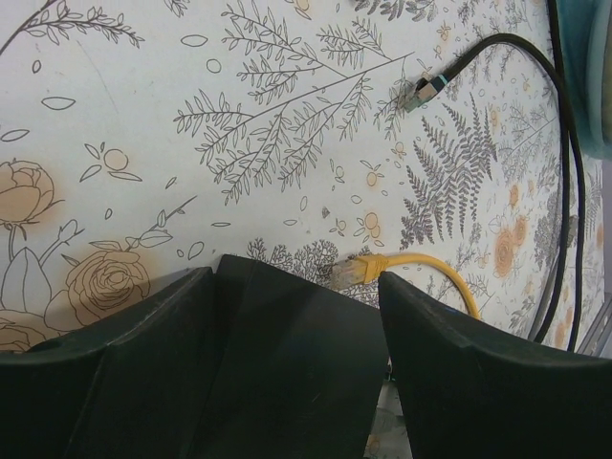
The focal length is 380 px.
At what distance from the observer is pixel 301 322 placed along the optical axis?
15.0 centimetres

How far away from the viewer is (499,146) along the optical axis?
0.33m

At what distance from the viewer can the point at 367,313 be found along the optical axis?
17.9 centimetres

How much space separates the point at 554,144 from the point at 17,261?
495 mm

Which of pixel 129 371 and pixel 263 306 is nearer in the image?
pixel 129 371

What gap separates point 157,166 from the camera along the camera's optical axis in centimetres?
13.8

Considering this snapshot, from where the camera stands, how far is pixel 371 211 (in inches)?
8.59

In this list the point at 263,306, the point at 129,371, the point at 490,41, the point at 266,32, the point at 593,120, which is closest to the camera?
the point at 129,371

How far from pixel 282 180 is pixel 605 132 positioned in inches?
17.72

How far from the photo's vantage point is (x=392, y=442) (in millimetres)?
244

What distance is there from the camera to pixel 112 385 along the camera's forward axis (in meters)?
0.07

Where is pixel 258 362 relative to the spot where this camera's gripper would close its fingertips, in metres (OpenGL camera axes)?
(-0.013, -0.030, 0.012)

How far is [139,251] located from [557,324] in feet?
1.67

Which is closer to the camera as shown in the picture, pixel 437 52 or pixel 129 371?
pixel 129 371

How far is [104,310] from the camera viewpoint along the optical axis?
0.13 meters

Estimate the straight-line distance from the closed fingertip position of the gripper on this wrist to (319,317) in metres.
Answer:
0.02

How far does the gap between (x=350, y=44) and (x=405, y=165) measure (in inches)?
3.16

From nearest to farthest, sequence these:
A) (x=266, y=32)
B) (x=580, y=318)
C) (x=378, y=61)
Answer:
(x=266, y=32) → (x=378, y=61) → (x=580, y=318)

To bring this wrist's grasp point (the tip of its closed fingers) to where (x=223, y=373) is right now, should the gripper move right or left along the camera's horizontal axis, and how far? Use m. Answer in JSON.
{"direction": "left", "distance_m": 0.024}

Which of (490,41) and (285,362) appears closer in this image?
(285,362)

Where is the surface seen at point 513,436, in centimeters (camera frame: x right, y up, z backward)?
(3.5, -3.3, -6.0)

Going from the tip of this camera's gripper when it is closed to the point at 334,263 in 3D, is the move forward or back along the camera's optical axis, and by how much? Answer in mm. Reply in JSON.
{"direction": "forward", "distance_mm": 51}

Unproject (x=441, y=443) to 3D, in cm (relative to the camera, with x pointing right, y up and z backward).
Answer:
(3.2, -4.8, -8.4)

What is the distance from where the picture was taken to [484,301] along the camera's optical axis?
32.3cm

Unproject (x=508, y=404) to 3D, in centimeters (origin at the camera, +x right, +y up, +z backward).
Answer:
(3.3, -2.7, -5.8)

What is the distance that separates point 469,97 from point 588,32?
0.24m

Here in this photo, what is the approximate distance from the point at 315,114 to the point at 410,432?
5.63 inches
